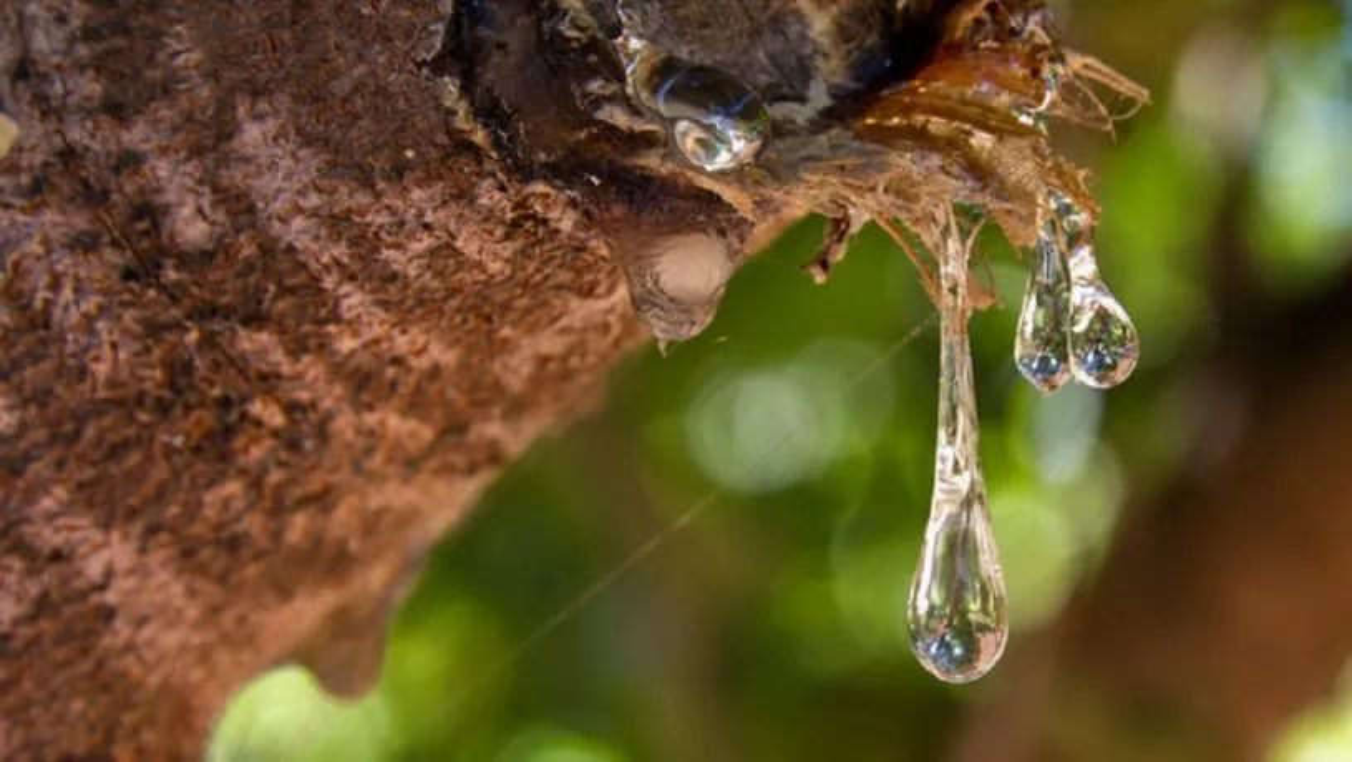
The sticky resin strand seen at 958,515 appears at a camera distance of 13.0 cm.
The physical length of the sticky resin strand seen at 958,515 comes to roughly 2.5 cm.
